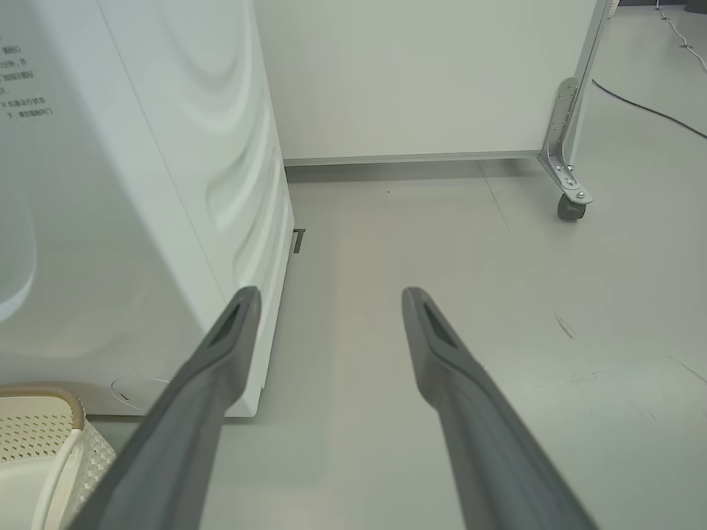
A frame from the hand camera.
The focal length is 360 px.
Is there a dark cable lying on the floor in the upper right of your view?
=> Yes, there is.
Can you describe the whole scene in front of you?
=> I see a white appliance on the left, with part of a cream-coloured perforated basket in front of it. A white panel on a wheeled metal frame stands at the back, and the pale floor between has a few scuff marks. My two grey gripper fingers reach in from the bottom.
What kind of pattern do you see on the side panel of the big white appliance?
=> Wavy, curved ridges
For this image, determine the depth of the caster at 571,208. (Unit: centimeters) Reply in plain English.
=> From the lens, the caster at 571,208 is about 76.1 cm away.
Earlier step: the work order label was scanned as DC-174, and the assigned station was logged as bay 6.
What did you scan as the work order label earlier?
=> The work order label was scanned as DC-174.
